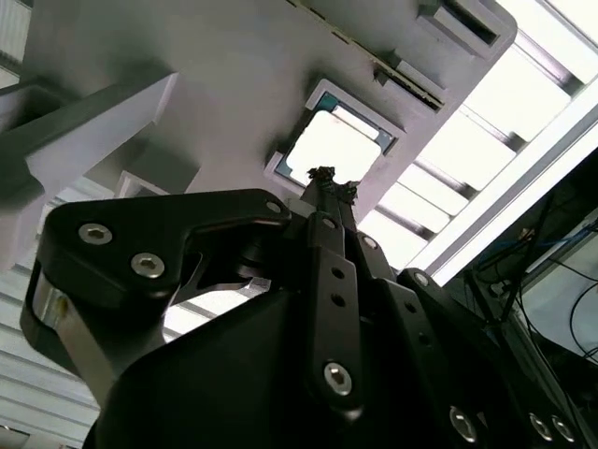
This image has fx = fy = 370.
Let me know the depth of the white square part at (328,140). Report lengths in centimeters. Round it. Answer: Approx. 21 cm.
